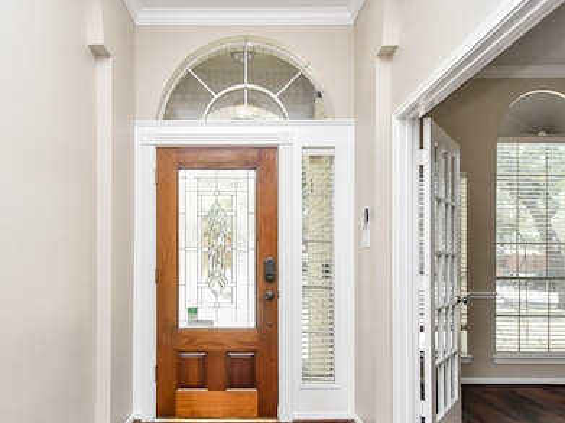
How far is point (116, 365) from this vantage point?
2.98 m

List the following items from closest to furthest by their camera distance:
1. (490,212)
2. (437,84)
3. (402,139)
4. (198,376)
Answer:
(437,84)
(402,139)
(198,376)
(490,212)

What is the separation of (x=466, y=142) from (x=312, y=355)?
100 inches

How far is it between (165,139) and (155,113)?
211 mm

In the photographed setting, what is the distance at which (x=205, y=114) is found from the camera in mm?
3775

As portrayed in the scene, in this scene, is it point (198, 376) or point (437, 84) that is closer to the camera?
point (437, 84)

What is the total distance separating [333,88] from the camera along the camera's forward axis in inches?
148

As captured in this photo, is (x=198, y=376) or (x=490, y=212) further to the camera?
(x=490, y=212)

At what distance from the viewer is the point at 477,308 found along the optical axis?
15.3 feet

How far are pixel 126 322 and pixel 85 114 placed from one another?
1.40 metres

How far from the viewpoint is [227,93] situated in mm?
3825

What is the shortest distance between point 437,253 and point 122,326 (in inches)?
81.1

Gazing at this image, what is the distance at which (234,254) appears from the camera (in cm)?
361

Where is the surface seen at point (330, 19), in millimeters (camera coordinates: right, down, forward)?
(343, -1408, 3773)

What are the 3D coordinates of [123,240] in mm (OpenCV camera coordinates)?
(-1062, 195, 3207)

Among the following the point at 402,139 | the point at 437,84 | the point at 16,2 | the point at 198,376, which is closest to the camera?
the point at 16,2

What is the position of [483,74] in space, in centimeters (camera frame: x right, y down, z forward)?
(184, -125, 475)

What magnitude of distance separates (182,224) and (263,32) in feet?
5.08

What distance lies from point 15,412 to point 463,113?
14.2ft

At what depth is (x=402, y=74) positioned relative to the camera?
113 inches

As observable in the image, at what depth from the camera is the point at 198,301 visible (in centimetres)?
356

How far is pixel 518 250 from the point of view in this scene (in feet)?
15.7
